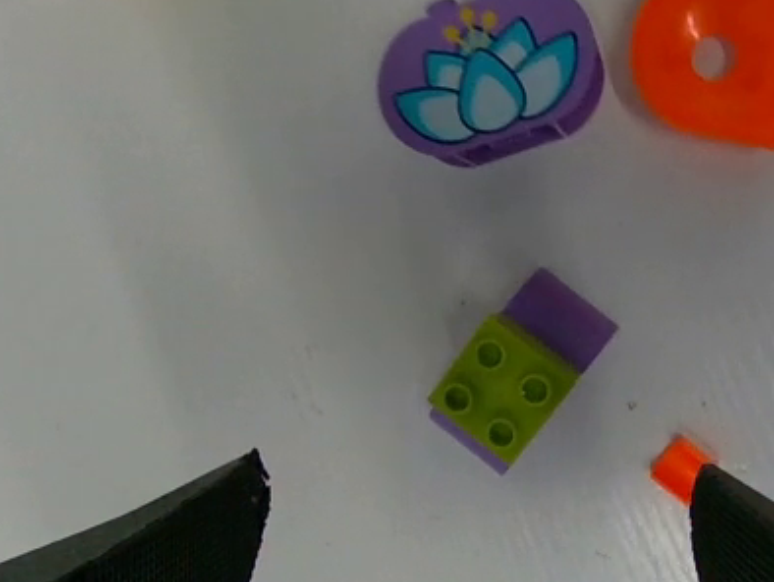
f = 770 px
### how much to nudge the hand left or right for the small square lime-green-on-purple brick at 521,370
Use mm.
10 mm right.

### Estimate depth: the flat orange disc at 721,50. Use mm.
I'd estimate 212 mm.

### how much do we shift the wrist sideways to center the fingers on the tiny orange chip at 678,468
Use mm.
Looks like 61 mm right.

